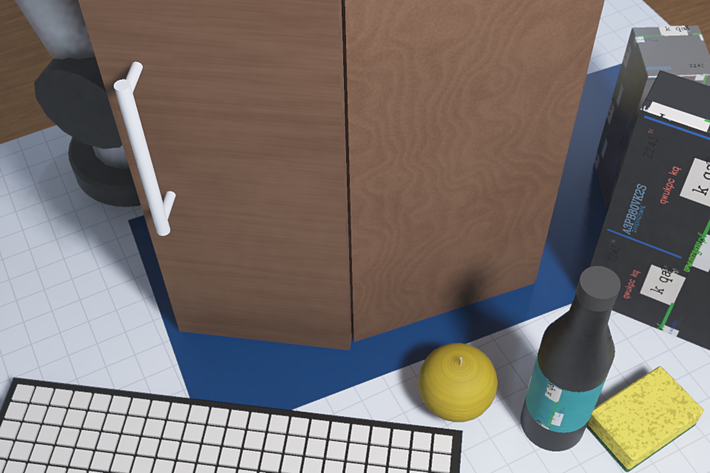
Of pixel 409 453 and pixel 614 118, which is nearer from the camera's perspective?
pixel 409 453

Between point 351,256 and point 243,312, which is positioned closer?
point 351,256

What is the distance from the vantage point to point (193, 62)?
0.647m

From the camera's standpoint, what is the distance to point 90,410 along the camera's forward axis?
2.887 ft

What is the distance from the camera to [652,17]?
1.235m

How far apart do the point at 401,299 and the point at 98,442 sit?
31.1 centimetres

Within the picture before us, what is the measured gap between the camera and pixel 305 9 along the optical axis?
597mm

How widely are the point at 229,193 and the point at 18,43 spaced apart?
5.997 feet

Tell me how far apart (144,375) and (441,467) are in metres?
0.304

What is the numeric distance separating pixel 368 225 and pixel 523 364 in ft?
0.786

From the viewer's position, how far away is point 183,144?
717 millimetres

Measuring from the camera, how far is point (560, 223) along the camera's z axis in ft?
3.365

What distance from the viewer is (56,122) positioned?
0.978 m

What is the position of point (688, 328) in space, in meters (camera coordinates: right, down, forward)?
(0.327, 0.090, 0.916)

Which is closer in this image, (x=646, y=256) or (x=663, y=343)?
(x=646, y=256)

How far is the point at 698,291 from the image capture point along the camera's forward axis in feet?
2.859

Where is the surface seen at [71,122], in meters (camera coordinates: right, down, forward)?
(-0.293, -0.118, 0.969)
